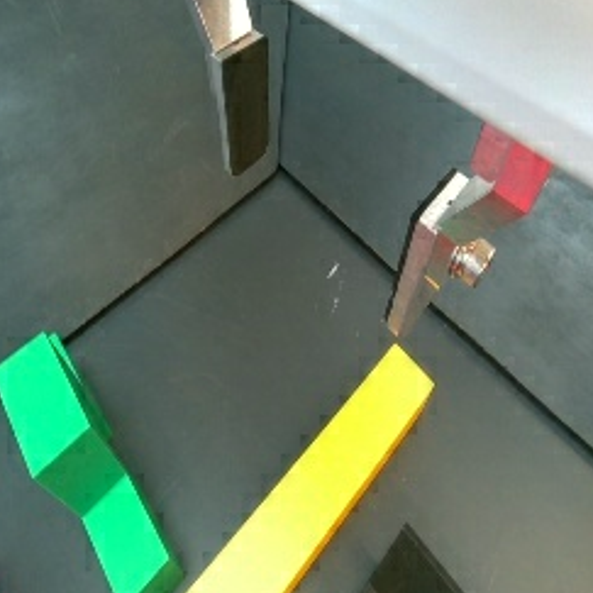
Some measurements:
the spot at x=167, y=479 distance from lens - 11 inches
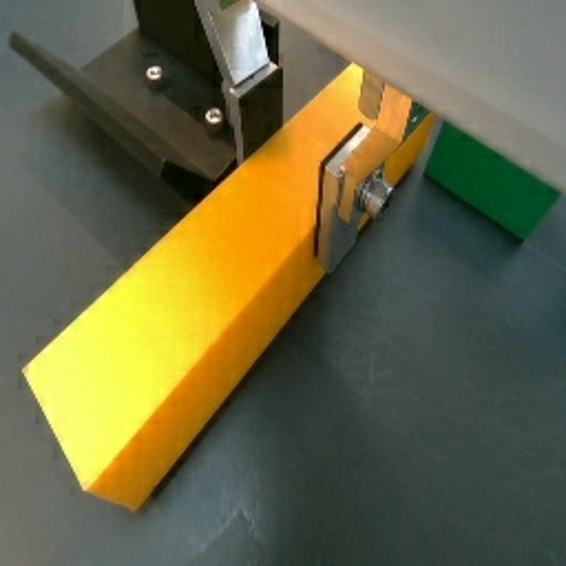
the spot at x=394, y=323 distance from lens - 6 inches
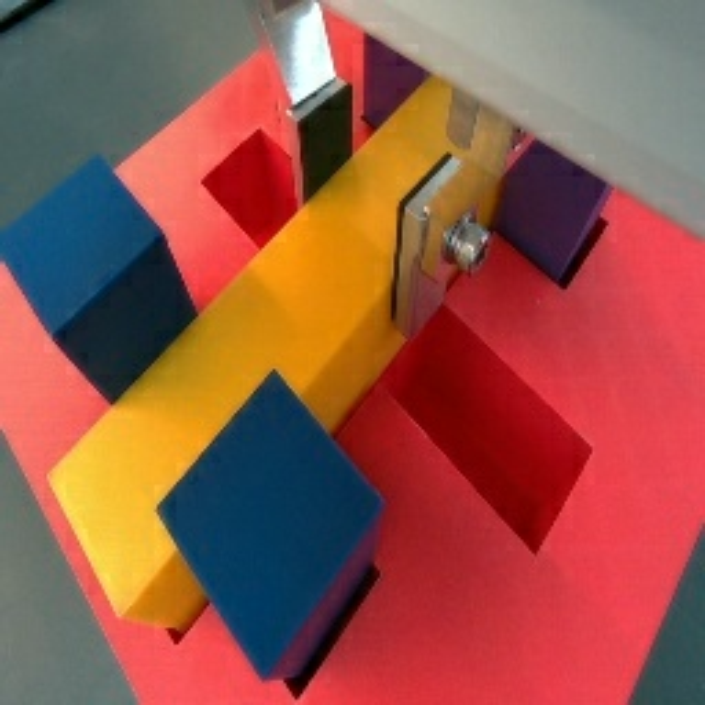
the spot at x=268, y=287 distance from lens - 5 inches
